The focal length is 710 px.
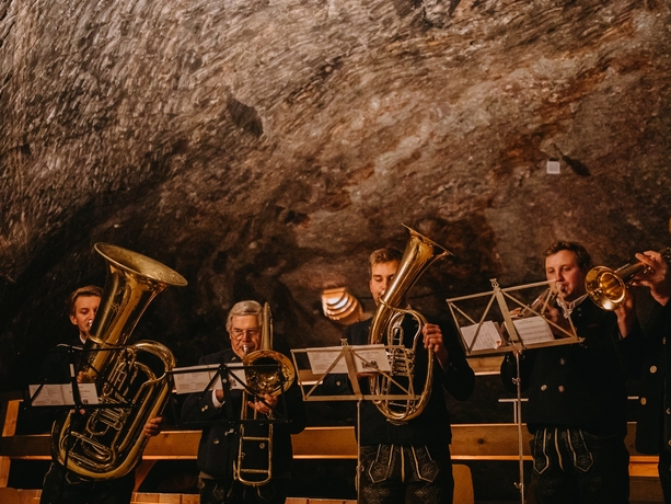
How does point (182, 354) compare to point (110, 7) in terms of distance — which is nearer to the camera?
point (110, 7)

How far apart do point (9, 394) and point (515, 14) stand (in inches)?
218

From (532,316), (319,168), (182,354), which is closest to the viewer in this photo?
(532,316)

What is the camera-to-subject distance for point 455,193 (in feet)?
22.9

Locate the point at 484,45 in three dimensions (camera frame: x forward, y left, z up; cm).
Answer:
(567, -120, 166)

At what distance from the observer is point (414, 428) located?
12.9 ft

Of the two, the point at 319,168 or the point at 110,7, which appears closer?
the point at 110,7

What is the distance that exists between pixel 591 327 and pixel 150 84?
3.70 metres

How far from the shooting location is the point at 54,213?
19.9 feet

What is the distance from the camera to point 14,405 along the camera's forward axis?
705cm

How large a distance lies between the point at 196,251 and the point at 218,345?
3.89 ft

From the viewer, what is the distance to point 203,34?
5305mm

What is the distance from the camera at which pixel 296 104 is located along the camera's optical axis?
619cm

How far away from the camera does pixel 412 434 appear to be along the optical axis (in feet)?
12.9

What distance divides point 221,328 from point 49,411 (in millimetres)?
3723

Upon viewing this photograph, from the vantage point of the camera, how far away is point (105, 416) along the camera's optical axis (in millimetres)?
4721

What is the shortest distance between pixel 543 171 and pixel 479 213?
0.76 m

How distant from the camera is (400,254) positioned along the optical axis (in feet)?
14.9

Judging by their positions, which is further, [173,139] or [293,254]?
[293,254]

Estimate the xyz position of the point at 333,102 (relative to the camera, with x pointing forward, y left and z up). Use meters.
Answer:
(6.27, 0.02, 1.32)

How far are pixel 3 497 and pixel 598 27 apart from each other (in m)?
5.69

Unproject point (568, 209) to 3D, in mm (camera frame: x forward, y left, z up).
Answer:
(6649, -2207, 399)

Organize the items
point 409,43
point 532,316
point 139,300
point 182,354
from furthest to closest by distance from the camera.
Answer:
point 182,354, point 409,43, point 139,300, point 532,316
